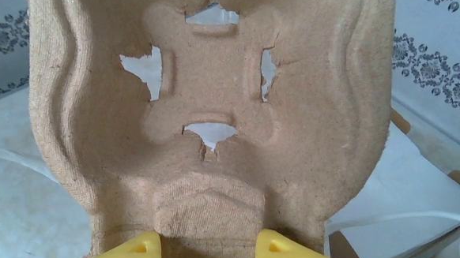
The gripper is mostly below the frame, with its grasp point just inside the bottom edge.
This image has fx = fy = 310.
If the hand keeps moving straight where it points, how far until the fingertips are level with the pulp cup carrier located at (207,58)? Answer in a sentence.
The axial distance from the jaws to the pulp cup carrier located at (207,58) is 2.4 inches.
